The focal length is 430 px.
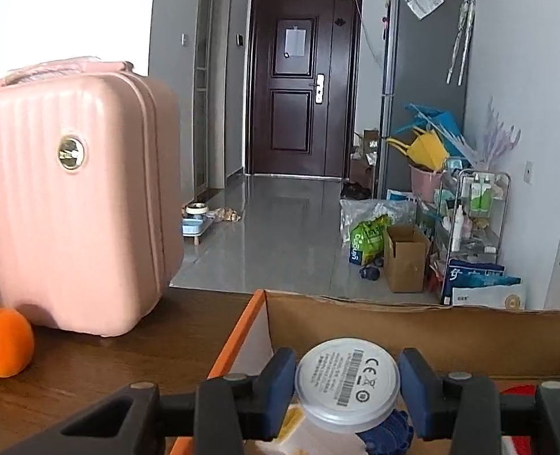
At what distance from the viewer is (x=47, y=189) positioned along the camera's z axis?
1.049 ft

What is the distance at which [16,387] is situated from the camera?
11.75 inches

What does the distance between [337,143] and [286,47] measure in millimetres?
1176

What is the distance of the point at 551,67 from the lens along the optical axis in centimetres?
129.6

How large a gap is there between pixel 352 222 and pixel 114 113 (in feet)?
7.73

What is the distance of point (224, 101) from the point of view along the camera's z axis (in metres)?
3.77

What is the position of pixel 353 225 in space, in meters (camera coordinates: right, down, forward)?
(0.442, -0.015, 2.571)

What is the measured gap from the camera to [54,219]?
0.33 metres

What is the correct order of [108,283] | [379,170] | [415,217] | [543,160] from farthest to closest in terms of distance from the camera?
[379,170] → [415,217] → [543,160] → [108,283]

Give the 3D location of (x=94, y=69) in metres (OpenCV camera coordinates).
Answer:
(-0.181, -0.150, 0.364)

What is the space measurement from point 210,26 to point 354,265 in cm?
257.8

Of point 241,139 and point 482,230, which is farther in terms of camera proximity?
point 241,139

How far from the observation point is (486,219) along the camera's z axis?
1.73 metres

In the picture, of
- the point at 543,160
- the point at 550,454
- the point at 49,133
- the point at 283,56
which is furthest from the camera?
the point at 283,56

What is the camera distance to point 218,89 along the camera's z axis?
3.73m

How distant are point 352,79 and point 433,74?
5.926 ft

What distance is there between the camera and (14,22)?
2.42 metres

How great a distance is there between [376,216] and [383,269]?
381 millimetres

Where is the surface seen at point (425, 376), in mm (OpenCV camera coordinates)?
(37, 39, 103)

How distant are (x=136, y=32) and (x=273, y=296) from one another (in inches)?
99.78

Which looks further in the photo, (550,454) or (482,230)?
(482,230)

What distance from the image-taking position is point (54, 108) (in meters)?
0.30

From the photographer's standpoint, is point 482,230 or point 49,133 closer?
point 49,133
